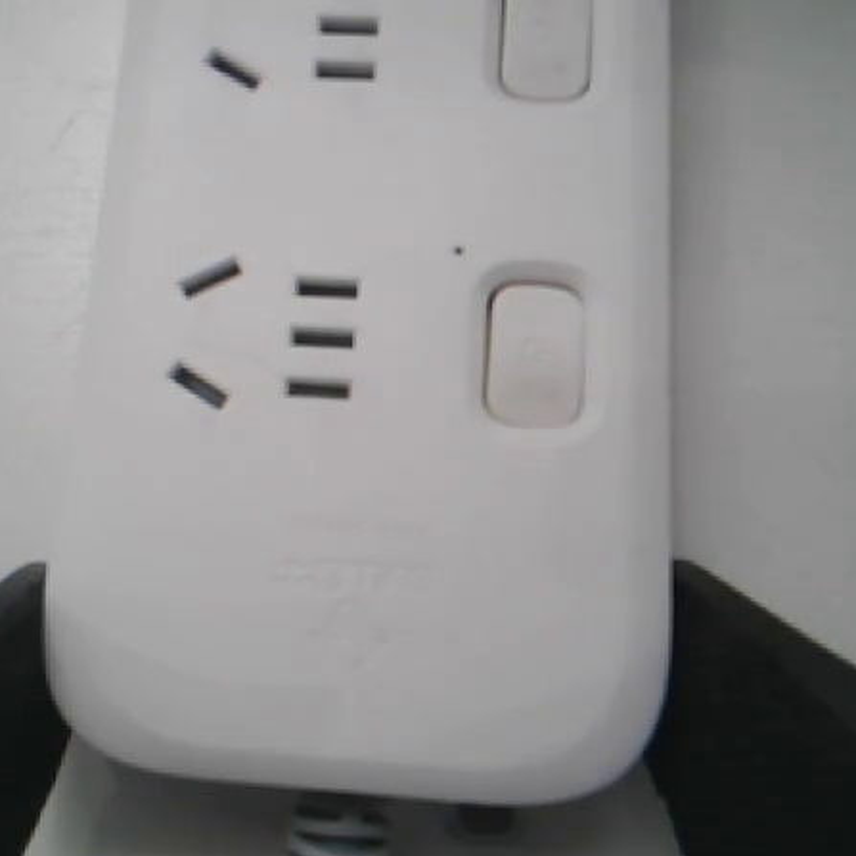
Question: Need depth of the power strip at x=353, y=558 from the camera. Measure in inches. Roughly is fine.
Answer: ~4 inches

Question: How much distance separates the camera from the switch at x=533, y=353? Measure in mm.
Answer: ~110 millimeters

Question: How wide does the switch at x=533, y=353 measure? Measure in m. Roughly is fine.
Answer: ~0.01 meters

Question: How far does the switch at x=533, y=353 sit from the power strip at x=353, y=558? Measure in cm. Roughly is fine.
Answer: ~3 centimeters

